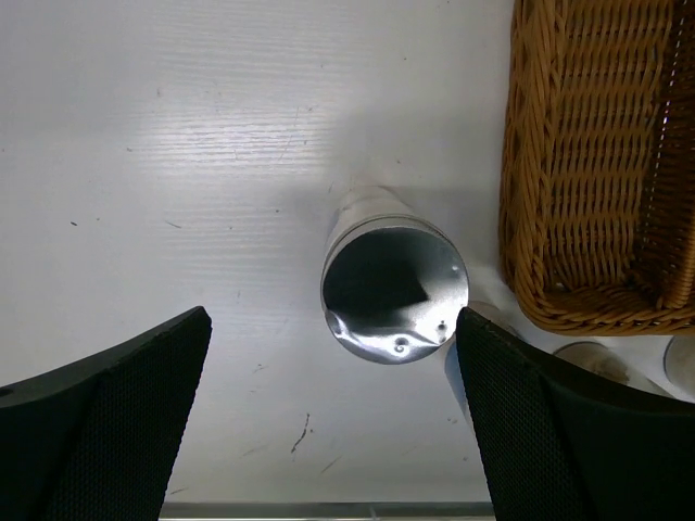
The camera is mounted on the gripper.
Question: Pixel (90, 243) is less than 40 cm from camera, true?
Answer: yep

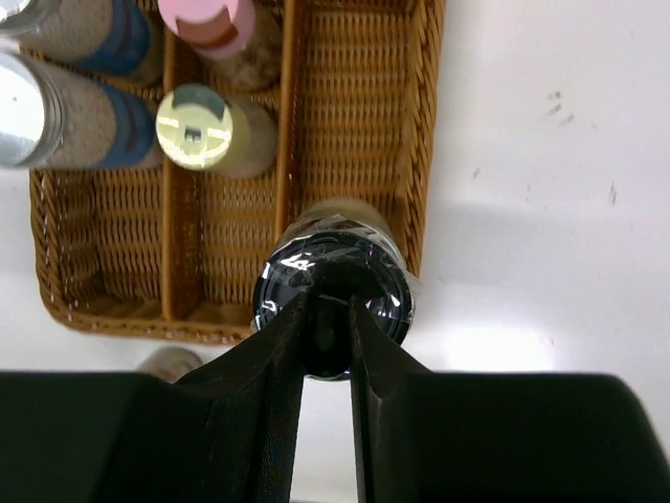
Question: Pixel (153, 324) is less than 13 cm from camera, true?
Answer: nope

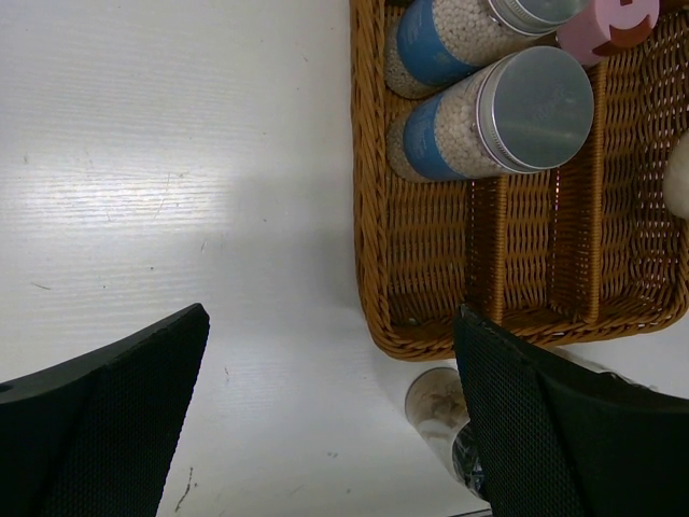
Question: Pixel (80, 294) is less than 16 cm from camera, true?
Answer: nope

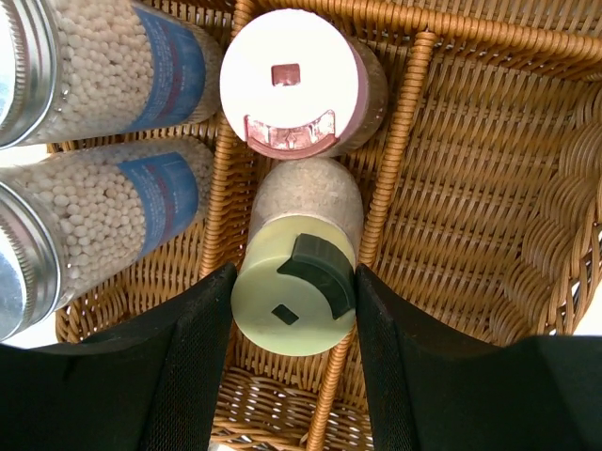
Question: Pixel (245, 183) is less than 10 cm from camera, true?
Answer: nope

